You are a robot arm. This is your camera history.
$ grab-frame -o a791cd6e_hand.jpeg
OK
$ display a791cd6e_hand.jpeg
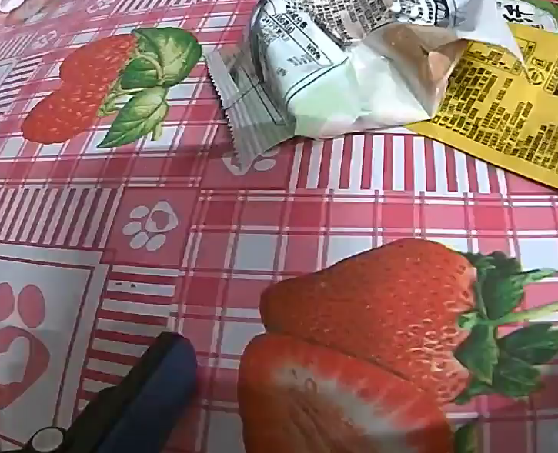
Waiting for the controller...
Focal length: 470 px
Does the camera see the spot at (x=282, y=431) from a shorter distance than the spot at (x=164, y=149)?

Yes.

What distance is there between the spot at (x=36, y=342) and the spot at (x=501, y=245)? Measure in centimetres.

About 13.7 centimeters.

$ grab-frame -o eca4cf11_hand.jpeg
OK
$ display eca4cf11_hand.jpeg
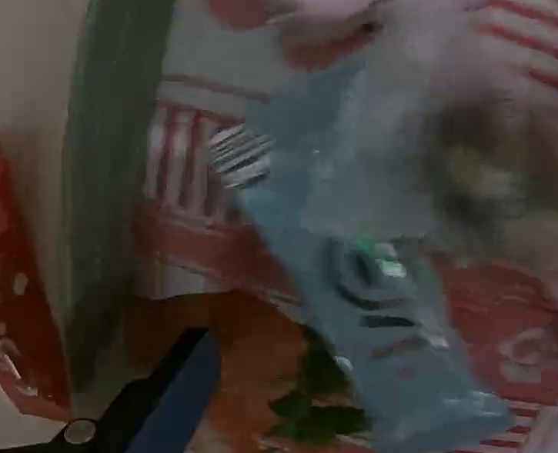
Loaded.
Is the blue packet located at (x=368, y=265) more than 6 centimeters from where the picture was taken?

Yes.

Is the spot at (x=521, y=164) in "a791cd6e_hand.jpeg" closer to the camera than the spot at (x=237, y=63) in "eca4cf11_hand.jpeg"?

No.

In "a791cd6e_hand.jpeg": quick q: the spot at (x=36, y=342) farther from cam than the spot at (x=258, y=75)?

No.

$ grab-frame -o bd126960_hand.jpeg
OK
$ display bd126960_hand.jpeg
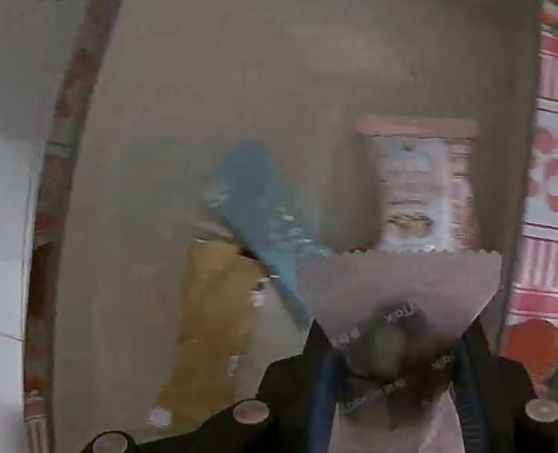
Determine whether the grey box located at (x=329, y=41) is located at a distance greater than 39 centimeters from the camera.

No.

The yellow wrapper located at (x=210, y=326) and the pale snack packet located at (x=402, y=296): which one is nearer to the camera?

The pale snack packet.

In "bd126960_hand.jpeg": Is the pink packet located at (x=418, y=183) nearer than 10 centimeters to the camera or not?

No.

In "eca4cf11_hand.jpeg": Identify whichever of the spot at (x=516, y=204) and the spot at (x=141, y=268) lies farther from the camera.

The spot at (x=141, y=268).

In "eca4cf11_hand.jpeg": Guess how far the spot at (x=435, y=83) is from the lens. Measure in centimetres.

About 9.1 centimeters.

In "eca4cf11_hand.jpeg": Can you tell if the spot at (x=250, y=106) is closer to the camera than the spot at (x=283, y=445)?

Yes.

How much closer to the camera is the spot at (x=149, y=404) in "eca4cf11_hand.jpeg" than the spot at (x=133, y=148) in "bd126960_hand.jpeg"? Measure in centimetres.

16.2 centimeters.

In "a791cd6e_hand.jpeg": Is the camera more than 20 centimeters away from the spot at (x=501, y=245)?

No.

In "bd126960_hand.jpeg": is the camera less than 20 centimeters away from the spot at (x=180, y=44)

No.

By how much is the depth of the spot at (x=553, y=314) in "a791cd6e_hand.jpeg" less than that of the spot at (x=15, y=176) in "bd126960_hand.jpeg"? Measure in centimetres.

82.9 centimeters.

